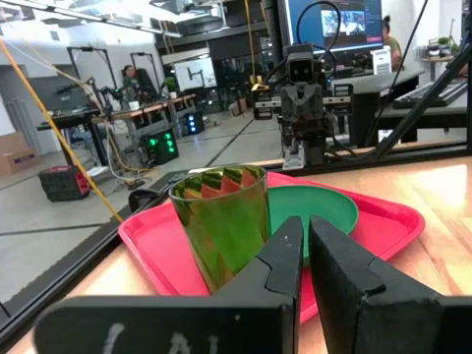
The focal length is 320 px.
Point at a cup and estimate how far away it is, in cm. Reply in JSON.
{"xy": [219, 200], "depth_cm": 25.2}
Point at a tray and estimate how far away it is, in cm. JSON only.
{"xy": [151, 231], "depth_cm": 59.2}
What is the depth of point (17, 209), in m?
3.736
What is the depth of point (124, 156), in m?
4.687
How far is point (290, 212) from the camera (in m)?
0.550
